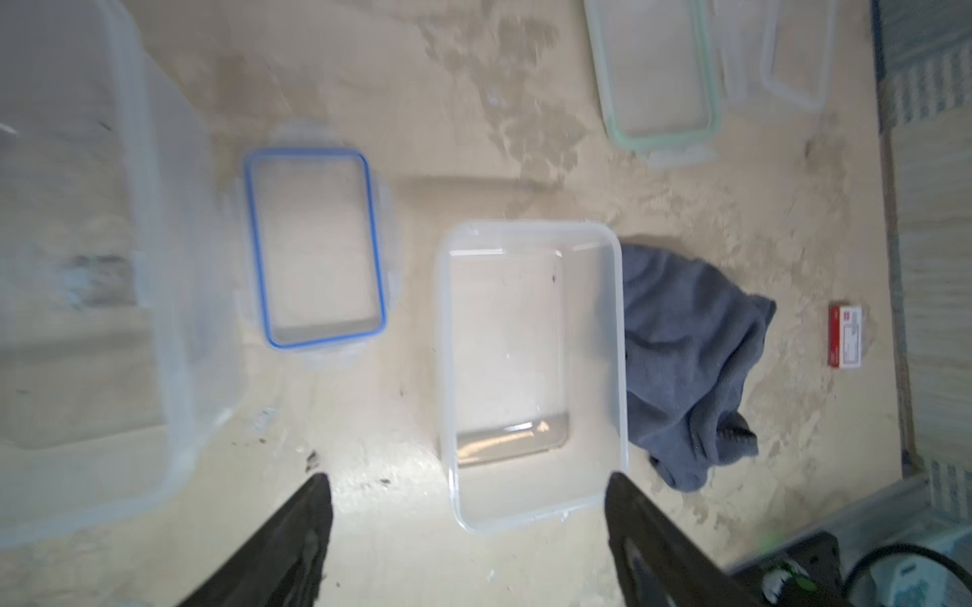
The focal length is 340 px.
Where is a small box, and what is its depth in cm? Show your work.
Location: (845, 314)
Edge pixels: (845, 368), (846, 305)
Size in the image = √((846 - 845)² + (368 - 305)²) = 63 px
Physical size ≈ 7.0 cm
Distance from the camera = focal length · physical size / size in the image = 340 · 7.0 / 63 = 37.8 cm
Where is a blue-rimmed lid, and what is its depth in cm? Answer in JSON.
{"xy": [309, 186], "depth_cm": 23.2}
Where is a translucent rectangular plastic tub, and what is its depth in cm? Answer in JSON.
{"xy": [531, 306], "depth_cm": 28.8}
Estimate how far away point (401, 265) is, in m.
0.253
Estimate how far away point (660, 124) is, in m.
0.315
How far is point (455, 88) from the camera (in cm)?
25.9
